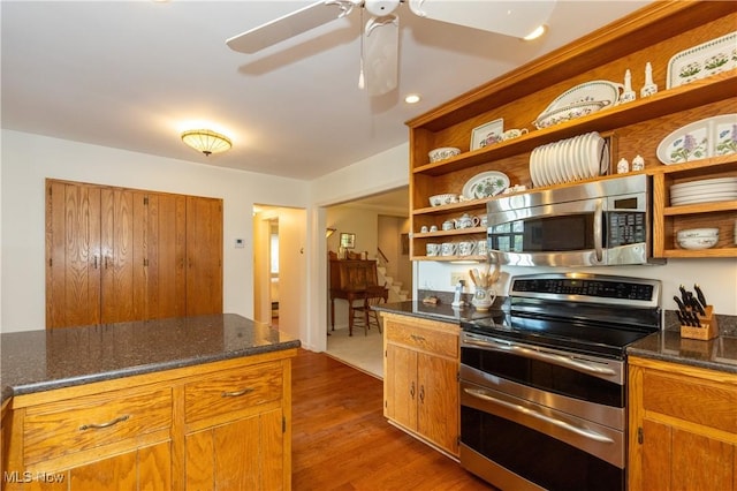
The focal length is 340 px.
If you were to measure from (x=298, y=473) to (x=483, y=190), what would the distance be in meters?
2.28

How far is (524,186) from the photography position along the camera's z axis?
218cm

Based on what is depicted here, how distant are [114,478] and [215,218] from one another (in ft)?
10.9

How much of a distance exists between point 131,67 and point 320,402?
290 centimetres

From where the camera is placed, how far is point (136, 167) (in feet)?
12.0

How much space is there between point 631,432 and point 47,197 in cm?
465

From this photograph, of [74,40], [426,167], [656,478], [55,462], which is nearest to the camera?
[55,462]

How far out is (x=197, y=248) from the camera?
157 inches

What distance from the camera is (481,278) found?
7.80 feet

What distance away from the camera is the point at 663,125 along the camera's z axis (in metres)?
1.75

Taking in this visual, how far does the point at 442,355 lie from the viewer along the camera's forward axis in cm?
218

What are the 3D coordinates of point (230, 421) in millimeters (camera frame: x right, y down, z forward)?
(-575, 733, 1401)

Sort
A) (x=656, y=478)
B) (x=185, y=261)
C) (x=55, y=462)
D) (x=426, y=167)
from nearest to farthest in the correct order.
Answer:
(x=55, y=462), (x=656, y=478), (x=426, y=167), (x=185, y=261)

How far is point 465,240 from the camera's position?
2719mm

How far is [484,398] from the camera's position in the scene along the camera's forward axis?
190 centimetres

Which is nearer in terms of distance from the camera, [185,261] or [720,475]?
[720,475]

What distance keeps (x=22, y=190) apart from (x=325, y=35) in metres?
3.31

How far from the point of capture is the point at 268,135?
3.10 metres

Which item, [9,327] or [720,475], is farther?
[9,327]

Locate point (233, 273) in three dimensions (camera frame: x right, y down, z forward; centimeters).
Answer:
(-171, 36, 424)

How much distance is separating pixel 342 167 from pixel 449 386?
292 centimetres

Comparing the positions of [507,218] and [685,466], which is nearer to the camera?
[685,466]

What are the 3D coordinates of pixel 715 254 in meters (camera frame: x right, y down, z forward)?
(1.49, 0.04, 1.44)
